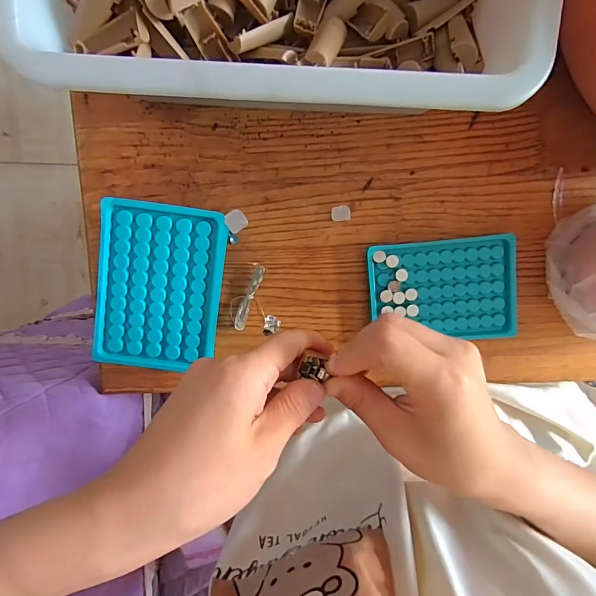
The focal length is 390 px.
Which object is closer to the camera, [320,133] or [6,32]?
[6,32]

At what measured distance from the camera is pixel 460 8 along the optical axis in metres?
0.27

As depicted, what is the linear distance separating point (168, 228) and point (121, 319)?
0.276 ft

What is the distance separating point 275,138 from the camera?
0.35 metres

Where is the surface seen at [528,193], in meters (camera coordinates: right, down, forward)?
(0.213, -0.096, 0.358)

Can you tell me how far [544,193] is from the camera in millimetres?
357

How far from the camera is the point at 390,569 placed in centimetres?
21.0

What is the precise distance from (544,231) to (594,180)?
0.06 metres

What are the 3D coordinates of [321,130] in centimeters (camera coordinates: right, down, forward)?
(2.1, -15.0, 34.9)

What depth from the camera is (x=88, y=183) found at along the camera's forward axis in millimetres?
354

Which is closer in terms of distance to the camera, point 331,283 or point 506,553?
point 506,553

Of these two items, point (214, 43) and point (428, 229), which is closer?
point (214, 43)

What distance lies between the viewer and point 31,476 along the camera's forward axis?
28.7 cm

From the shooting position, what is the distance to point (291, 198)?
357 mm

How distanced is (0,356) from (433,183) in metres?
0.49

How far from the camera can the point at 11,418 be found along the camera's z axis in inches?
11.91

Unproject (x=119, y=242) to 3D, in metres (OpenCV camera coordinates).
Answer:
(-0.141, -0.044, 0.309)

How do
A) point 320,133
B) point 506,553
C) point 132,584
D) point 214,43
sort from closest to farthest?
point 506,553, point 214,43, point 320,133, point 132,584

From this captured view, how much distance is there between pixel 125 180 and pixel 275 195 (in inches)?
5.45

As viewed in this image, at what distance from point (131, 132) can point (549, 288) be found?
40.4cm

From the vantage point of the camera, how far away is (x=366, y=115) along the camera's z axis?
1.139 feet

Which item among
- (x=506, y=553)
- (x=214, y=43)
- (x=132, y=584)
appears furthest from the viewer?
(x=132, y=584)

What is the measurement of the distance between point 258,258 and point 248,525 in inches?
8.50
